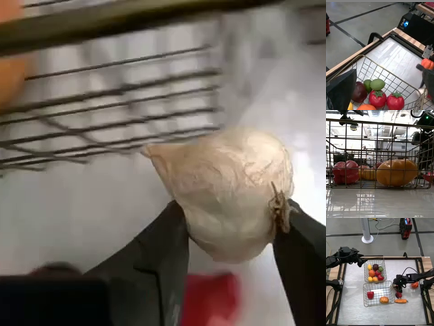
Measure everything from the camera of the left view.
[request] Estimate the pale garlic bulb near (225, 191)'s real width, not how big it looks in the image.
[reply] Around 39 millimetres.
[request] depth of the pale garlic bulb near (225, 191)
[reply] Around 90 millimetres.
